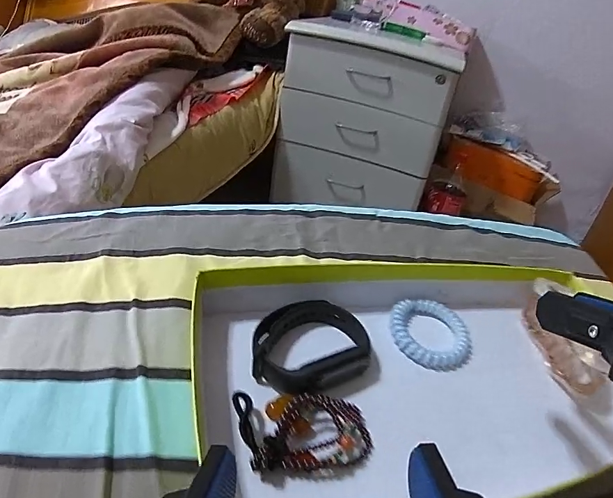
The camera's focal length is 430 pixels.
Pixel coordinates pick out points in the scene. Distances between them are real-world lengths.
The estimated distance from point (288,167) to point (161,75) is 0.44 m.
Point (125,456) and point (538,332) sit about 0.27 m from each other.
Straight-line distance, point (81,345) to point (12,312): 0.07 m.
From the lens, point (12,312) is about 0.23 m away.
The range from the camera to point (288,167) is 1.10 m.
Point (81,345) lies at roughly 0.22 m from the camera.
